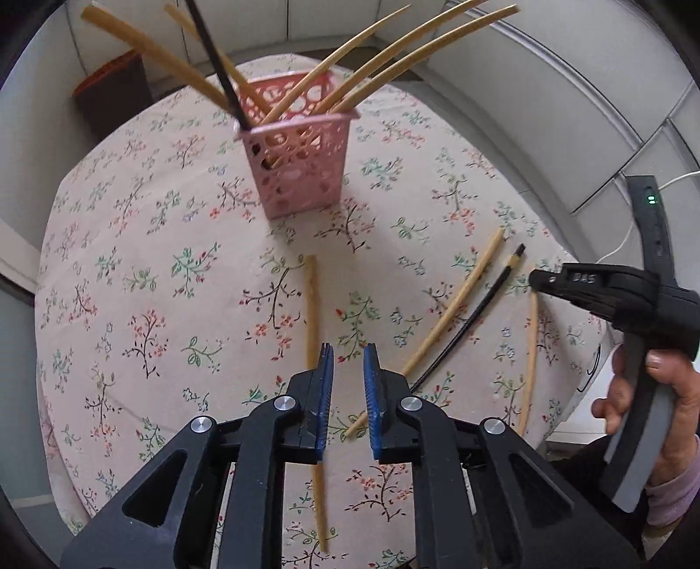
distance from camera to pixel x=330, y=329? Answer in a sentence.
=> The distance from the camera to pixel x=330, y=329 is 195 mm.
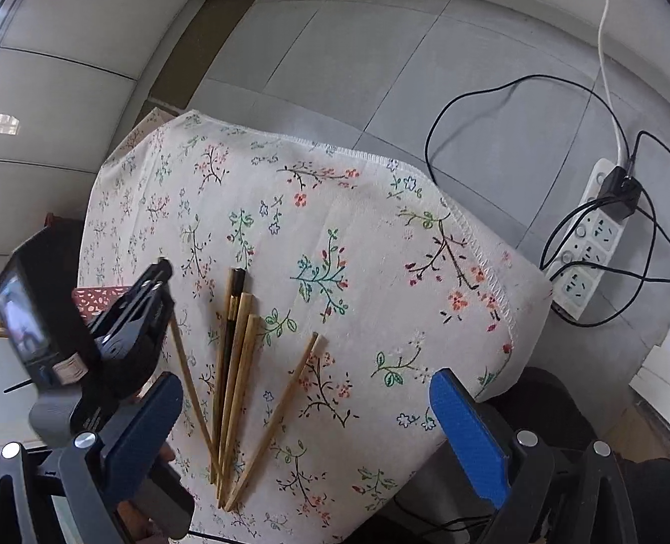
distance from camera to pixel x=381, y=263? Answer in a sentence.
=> The distance from the camera to pixel x=381, y=263 is 178 mm.
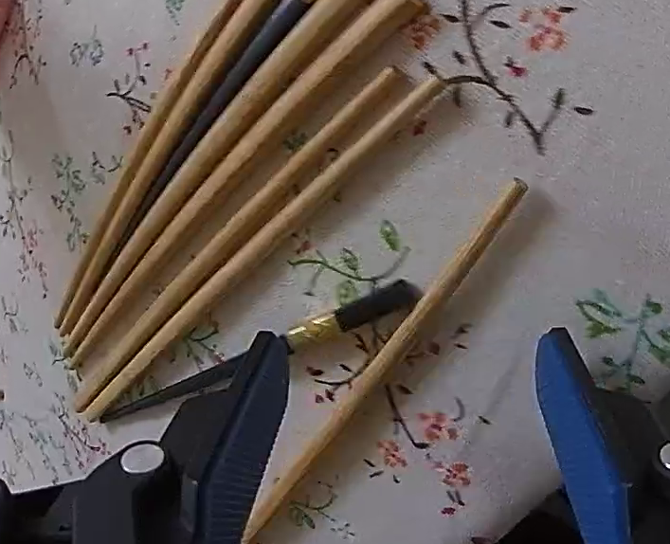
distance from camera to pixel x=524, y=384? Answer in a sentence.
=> The distance from the camera to pixel x=524, y=384 is 134 mm.
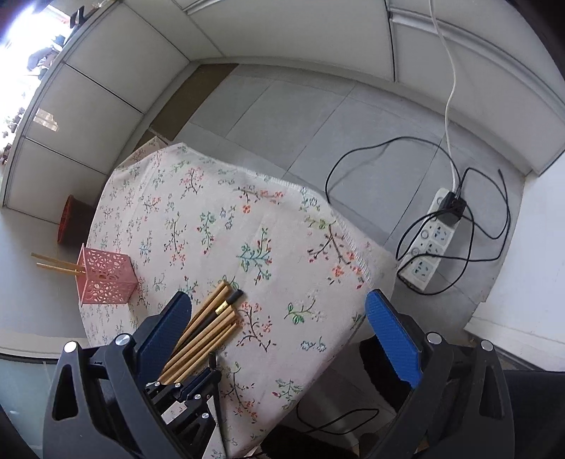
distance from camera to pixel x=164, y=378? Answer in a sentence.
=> The distance from the camera to pixel x=164, y=378 is 244 mm.
